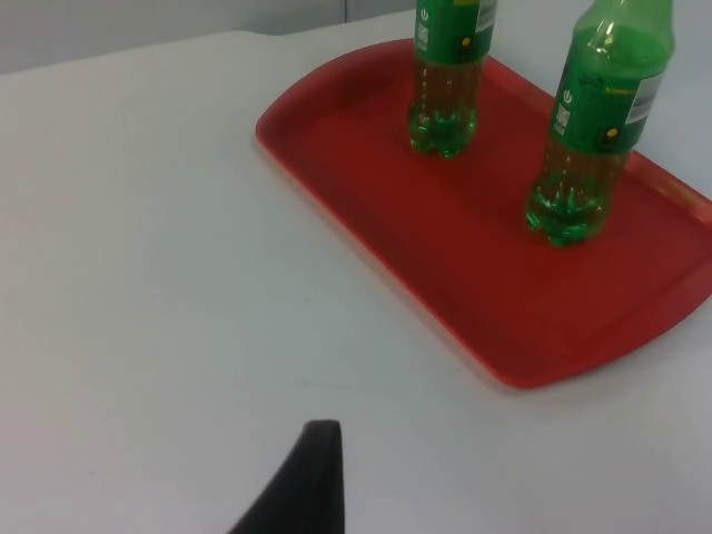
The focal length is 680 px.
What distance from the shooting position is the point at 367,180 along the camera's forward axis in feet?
1.920

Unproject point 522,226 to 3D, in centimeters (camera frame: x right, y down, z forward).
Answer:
(13.1, -4.3, 55.3)

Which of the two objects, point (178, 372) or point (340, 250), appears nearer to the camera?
point (178, 372)

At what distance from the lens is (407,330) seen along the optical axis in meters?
0.484

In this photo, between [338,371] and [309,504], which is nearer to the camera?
[309,504]

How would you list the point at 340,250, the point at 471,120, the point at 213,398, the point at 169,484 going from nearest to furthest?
the point at 169,484 < the point at 213,398 < the point at 340,250 < the point at 471,120

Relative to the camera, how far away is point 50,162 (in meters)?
0.594

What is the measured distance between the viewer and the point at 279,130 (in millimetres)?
617

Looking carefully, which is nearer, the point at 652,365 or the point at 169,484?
the point at 169,484

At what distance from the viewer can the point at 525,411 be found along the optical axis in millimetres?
444

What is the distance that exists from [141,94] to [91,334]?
288 mm

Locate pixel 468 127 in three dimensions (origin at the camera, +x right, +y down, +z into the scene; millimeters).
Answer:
(94, -132, 593)

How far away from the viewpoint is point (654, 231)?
551 millimetres

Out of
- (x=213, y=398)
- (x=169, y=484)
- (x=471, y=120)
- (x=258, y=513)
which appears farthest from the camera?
(x=471, y=120)

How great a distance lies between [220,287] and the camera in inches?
19.94

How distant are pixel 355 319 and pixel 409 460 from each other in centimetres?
11.2

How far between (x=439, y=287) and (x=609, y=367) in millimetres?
129

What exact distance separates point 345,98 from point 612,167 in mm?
272

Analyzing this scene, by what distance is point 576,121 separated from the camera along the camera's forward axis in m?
0.461

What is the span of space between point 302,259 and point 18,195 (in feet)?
0.807

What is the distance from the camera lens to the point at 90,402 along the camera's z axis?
442 mm

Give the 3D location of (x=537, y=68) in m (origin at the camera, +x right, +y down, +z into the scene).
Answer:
(0.182, -0.216, 0.705)

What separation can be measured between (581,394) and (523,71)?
0.382 meters
